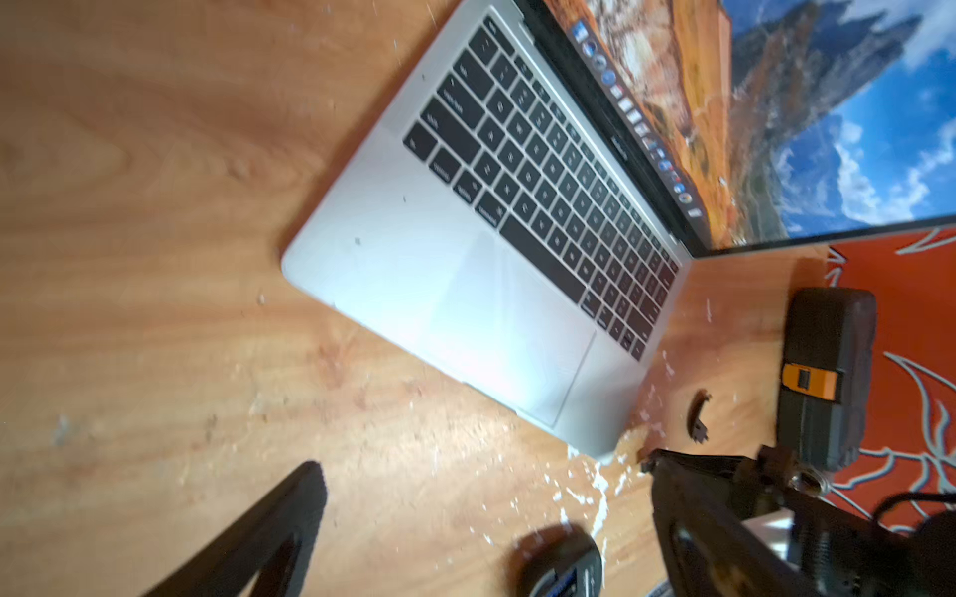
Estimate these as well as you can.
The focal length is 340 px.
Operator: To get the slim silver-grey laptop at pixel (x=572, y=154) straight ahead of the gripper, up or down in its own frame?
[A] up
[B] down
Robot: A
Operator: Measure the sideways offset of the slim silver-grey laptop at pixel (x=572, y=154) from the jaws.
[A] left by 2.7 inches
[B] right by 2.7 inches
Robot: B
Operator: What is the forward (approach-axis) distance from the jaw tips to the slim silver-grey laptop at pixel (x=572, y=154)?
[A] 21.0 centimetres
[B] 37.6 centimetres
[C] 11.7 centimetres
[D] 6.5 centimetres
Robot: A
